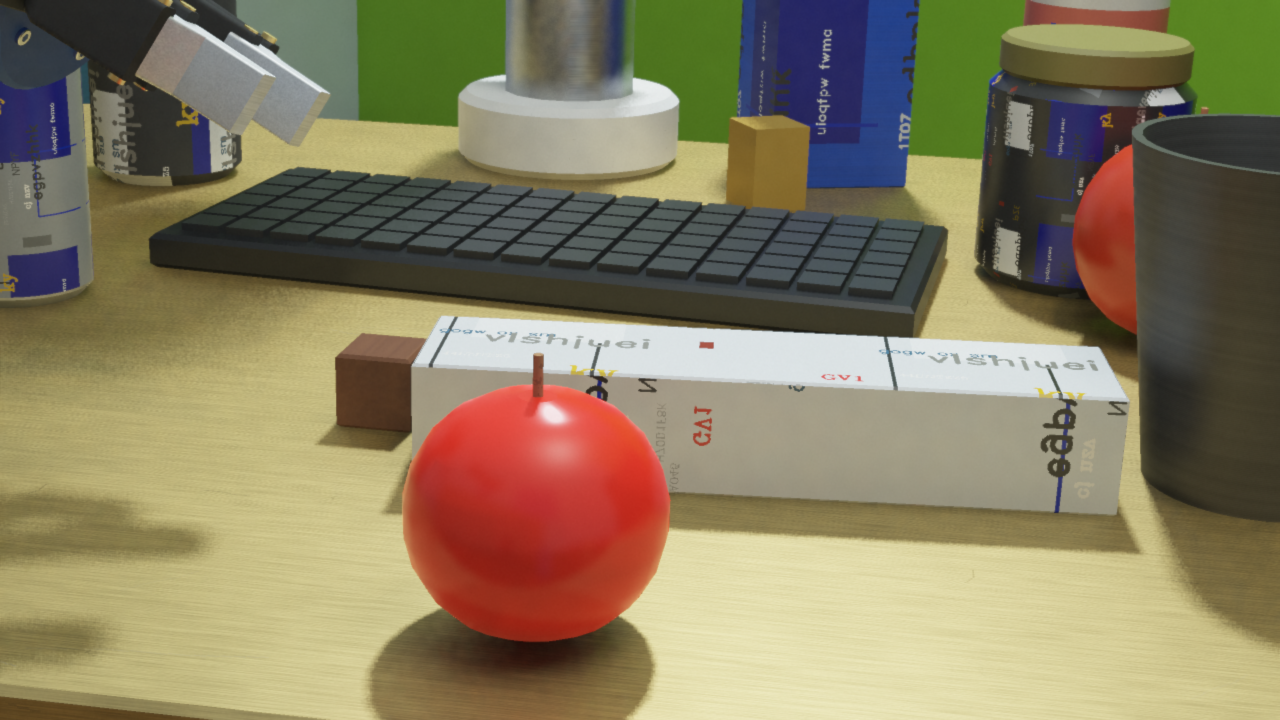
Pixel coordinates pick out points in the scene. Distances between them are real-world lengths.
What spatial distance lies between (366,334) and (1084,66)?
299 mm

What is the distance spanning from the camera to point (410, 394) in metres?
0.566

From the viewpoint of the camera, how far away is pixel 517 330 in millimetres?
556

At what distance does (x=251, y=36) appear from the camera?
527 millimetres

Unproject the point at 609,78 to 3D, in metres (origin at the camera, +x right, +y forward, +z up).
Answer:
(-0.015, 0.921, 0.139)

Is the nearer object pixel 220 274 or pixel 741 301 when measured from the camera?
pixel 741 301

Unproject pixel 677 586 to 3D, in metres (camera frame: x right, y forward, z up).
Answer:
(0.009, 0.472, -0.057)

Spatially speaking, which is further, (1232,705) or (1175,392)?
(1175,392)

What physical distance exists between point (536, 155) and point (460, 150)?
0.187 feet

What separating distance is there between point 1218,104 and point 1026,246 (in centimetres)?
266.0

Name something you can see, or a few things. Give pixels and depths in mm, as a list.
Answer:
- jar (1064, 138): 713 mm
- keyboard (570, 251): 715 mm

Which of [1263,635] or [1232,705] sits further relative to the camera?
[1263,635]

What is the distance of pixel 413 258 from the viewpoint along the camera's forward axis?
71.0cm

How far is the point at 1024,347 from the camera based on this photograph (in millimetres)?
555

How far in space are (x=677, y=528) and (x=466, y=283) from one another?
226mm

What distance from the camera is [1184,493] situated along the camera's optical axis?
53.4 cm

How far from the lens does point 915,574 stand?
0.483 meters

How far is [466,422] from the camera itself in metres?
0.425
